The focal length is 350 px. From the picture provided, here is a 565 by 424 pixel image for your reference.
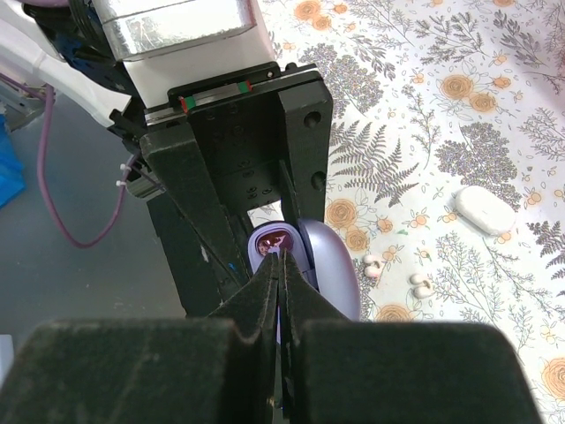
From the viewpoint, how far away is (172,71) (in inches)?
5.40

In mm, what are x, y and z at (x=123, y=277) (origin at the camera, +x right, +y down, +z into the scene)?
(-233, 91, 504)

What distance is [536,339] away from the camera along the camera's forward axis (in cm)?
36.1

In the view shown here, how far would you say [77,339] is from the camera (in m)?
0.033

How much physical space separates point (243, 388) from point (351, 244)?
1.314ft

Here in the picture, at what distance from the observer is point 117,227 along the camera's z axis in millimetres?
534

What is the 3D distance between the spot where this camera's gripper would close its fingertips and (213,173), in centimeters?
5.9

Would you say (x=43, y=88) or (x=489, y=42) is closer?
(x=489, y=42)

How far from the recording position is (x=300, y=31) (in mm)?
566

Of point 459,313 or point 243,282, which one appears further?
point 459,313

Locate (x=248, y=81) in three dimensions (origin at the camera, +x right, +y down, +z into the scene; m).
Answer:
(-0.015, -0.057, 0.146)

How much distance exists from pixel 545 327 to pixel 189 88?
16.56 inches

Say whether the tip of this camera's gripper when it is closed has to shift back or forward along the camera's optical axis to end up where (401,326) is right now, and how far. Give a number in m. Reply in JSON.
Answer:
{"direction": "back", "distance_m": 0.115}

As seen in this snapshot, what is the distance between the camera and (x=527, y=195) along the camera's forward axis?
15.99 inches

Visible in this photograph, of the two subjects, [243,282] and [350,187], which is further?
[350,187]

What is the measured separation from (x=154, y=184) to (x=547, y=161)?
53.4 cm

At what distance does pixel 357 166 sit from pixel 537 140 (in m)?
0.219

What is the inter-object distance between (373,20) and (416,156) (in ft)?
0.804

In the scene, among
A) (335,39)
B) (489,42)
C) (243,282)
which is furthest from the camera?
(335,39)

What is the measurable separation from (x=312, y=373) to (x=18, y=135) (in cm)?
82.2

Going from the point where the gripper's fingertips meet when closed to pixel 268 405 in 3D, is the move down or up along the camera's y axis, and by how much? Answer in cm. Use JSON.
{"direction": "down", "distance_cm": 2.0}

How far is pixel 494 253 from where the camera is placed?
396mm

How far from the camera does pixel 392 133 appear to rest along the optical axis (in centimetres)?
47.1

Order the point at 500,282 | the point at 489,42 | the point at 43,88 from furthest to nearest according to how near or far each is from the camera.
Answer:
the point at 43,88 > the point at 489,42 > the point at 500,282

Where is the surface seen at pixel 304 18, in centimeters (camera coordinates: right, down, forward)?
(3.5, -32.9, 57.3)

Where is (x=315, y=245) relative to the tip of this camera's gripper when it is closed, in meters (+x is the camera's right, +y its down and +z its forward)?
(0.015, -0.007, 0.000)

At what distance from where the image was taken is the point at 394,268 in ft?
1.369
